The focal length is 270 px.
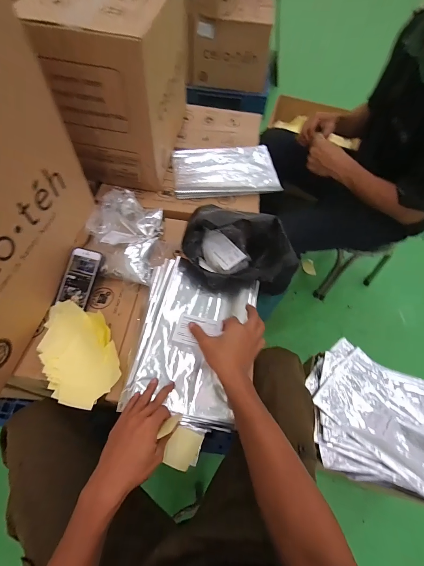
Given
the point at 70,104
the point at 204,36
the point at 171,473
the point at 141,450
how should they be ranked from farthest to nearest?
1. the point at 204,36
2. the point at 171,473
3. the point at 70,104
4. the point at 141,450

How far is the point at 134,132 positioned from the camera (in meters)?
0.614

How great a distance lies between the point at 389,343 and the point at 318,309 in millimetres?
344

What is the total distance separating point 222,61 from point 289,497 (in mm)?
2055

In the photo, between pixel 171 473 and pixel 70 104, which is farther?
pixel 171 473

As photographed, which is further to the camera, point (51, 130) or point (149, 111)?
point (149, 111)

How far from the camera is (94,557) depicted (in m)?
0.301

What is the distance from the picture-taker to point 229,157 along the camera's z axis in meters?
0.822

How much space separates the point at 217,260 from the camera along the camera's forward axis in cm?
56.3

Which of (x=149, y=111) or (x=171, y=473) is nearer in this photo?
(x=149, y=111)

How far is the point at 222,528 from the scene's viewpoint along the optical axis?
411 millimetres

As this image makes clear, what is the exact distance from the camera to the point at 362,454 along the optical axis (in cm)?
59.8

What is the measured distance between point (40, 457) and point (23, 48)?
2.089 feet

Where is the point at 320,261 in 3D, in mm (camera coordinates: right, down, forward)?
(489, -98, 1210)

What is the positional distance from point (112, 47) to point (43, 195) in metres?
0.293

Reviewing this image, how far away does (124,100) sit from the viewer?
56.2 cm

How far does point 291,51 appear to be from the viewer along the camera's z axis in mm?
1954

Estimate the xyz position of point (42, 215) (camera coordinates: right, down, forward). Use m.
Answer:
(-0.308, -0.123, 0.491)

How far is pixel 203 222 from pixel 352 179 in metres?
0.379

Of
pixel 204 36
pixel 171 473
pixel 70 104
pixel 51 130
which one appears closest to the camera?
pixel 51 130

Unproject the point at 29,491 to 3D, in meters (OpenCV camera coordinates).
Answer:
(-0.297, 0.339, 0.439)

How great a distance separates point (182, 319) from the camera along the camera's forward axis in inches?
19.90

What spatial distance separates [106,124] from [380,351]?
1.286m
